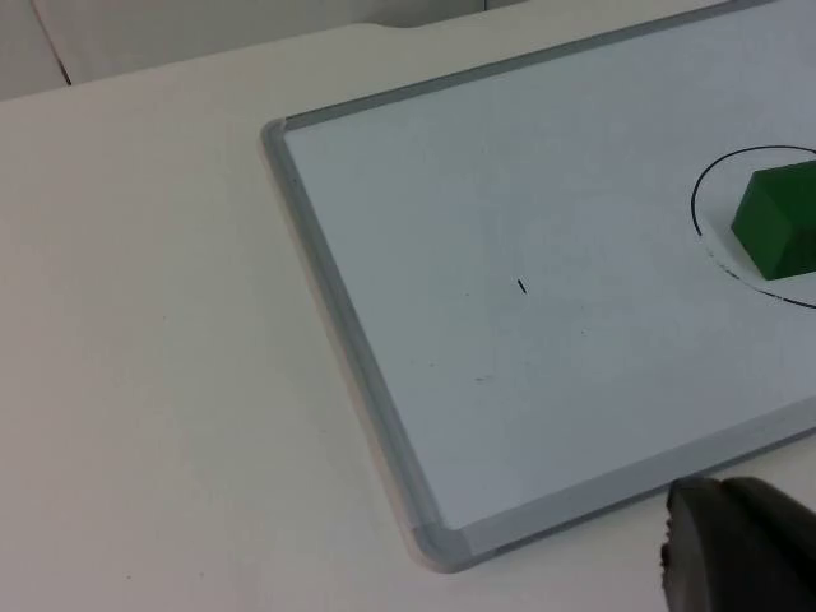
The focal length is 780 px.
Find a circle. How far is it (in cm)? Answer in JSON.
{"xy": [721, 184], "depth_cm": 56.3}
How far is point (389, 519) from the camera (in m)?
0.414
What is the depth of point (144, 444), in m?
0.452
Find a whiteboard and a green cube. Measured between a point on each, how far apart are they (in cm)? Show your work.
Whiteboard: at (568, 338), depth ≈ 48.3 cm
Green cube: at (774, 222), depth ≈ 48.3 cm
Difference across the image ≈ 14.4 cm
Depth difference = 48.3 - 48.3 = 0.0 cm
Total distance = √(difference across the image² + depth difference²) = √(14.4² + 0.0²) = 14.4 cm
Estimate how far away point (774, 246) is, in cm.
48.8
